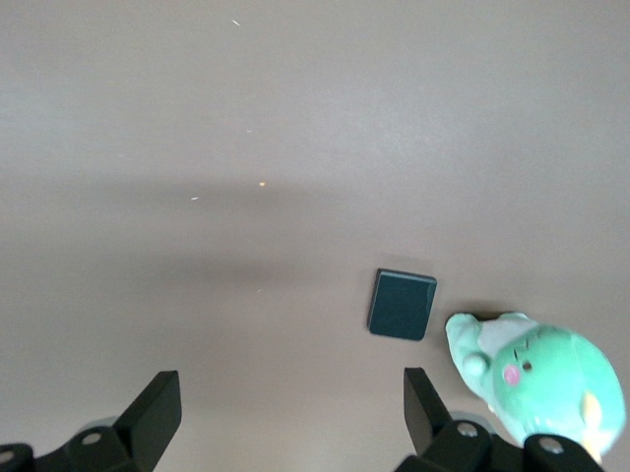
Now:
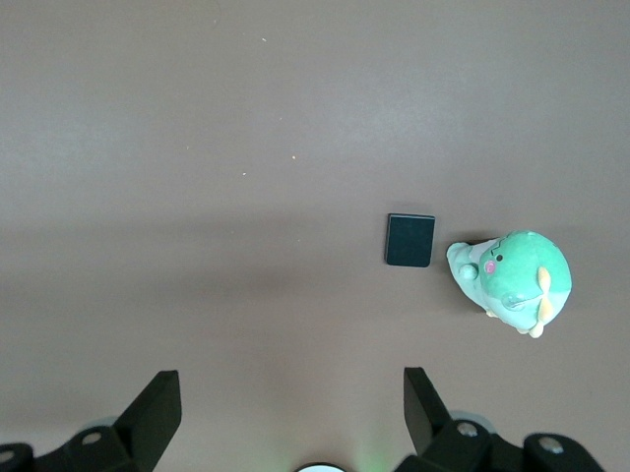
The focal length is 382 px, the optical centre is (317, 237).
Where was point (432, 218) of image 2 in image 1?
[433, 281]
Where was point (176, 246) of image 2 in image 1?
[97, 281]
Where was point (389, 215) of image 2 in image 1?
[378, 272]
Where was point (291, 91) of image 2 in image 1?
[267, 97]
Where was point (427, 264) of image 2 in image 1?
[421, 337]
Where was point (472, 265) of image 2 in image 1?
[482, 356]
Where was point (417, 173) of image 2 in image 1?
[421, 221]
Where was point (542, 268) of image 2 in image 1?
[590, 395]
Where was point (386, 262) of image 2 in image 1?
[368, 329]
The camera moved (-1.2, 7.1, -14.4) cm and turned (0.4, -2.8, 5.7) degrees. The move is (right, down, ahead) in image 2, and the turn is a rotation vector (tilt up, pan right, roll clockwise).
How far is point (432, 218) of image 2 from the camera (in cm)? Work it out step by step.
In image 1: (433, 281)
Lens distortion: small
Without the rotation = (433, 281) rotated by (-0.4, 2.8, -5.7) degrees = (458, 272)
Shift in y = 272 − 218 = 54 px
Pixels from centre = 272 − 237 = 35 px
Depth = (focal length × move down − pixels from centre × move ahead) ÷ shift = (382 × 7.1 − 35 × (-14.4)) ÷ 54 = (2712.2 − (-504)) ÷ 54 = 3216.2 ÷ 54 = 59.6 cm
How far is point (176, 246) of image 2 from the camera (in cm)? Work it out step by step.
In image 1: (97, 281)
Lens distortion: small
Without the rotation = (97, 281) rotated by (-0.4, 2.8, -5.7) degrees = (126, 303)
Shift in y = 303 − 246 = 57 px
Pixels from centre = 303 − 237 = 66 px
Depth = (focal length × move down − pixels from centre × move ahead) ÷ shift = (382 × 7.1 − 66 × (-14.4)) ÷ 57 = (2712.2 − (-950.4)) ÷ 57 = 3662.6 ÷ 57 = 64.3 cm
